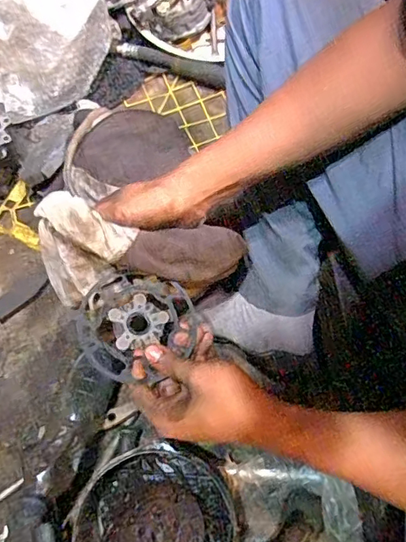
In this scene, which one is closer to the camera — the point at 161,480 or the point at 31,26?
the point at 161,480

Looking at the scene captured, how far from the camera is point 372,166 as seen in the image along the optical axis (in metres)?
0.461

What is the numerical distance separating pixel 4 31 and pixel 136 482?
2.337 feet

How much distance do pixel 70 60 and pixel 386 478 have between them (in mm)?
787

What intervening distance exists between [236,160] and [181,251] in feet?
0.337

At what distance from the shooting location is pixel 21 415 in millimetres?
710

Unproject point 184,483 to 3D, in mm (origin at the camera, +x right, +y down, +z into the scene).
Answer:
(-23, 268, 635)

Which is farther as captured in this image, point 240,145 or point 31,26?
point 31,26

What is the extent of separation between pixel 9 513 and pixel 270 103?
1.998 feet

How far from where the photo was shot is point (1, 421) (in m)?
0.706

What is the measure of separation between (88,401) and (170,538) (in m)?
0.189

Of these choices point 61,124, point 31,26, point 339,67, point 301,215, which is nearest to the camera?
point 339,67

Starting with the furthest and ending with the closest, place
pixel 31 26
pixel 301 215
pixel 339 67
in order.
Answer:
pixel 31 26 > pixel 301 215 > pixel 339 67

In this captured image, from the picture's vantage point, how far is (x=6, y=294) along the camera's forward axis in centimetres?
76.6

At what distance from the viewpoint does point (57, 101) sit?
0.858 m

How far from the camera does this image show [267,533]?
0.642 metres

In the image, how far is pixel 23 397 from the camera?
2.361 feet

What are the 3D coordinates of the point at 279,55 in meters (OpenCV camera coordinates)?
(0.081, -0.227, 0.497)

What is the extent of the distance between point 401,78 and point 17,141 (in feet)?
2.256

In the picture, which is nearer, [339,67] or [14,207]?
[339,67]

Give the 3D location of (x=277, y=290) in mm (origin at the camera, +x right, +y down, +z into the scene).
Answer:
(94, 23, 609)

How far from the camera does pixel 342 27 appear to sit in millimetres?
487

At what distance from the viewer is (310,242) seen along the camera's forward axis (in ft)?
1.944
